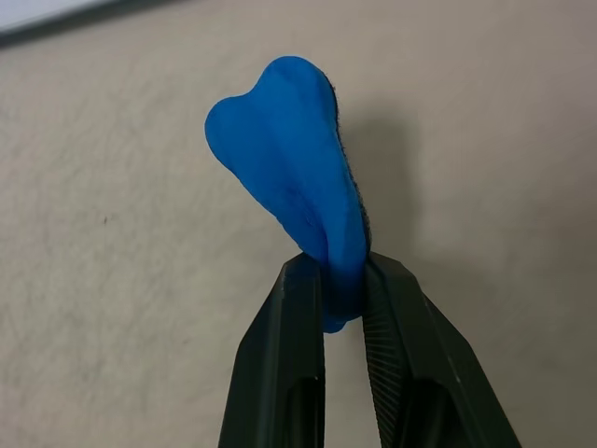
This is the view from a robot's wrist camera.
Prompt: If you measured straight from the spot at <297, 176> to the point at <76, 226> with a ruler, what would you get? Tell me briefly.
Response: About 10.1 cm.

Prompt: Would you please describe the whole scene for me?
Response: A dark two-fingered gripper is holding a blue item with a rounded, two-lobed end and a dark edge along one side. Behind it is a plain pale beige surface with a soft shadow on it. A pale strip with a dark border crosses the top left corner.

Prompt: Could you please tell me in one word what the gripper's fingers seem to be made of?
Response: Plastic

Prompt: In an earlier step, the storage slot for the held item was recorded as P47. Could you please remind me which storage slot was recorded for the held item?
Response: The storage slot recorded for the held item was P47.

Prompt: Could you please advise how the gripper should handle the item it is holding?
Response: Please keep a gentle but steady grip on its narrow end so that it doesn't slip or get crushed.

